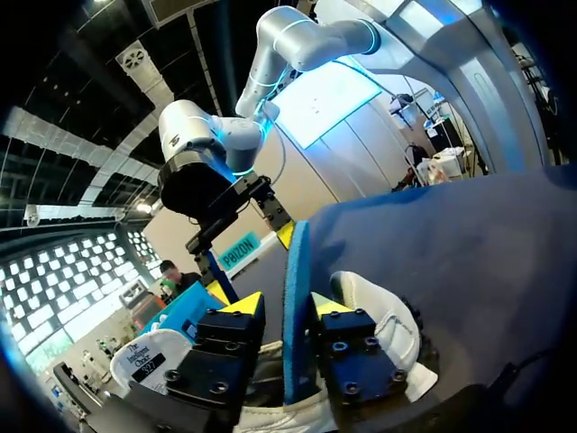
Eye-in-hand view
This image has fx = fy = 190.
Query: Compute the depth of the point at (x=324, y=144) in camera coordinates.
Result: 2195 millimeters
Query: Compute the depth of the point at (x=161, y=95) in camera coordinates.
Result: 3473 millimeters
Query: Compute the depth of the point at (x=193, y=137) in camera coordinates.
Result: 228 millimeters
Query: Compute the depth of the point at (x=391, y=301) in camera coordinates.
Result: 95 millimeters
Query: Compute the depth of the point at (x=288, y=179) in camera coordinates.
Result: 2192 millimeters
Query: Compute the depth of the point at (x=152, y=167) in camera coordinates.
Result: 5039 millimeters
